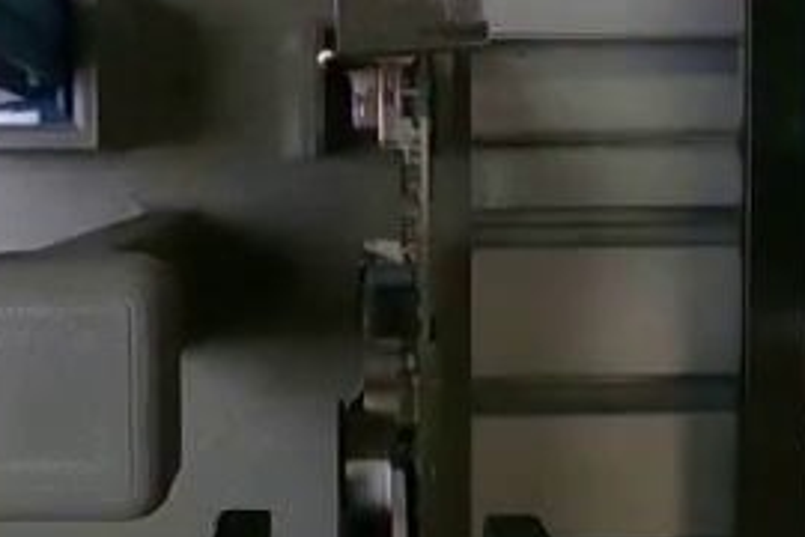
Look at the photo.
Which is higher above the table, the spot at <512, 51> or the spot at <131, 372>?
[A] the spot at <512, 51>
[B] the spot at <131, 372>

[B] the spot at <131, 372>

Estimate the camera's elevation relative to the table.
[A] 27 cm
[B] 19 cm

[A] 27 cm

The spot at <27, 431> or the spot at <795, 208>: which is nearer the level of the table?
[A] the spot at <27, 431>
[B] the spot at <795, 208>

[B] the spot at <795, 208>

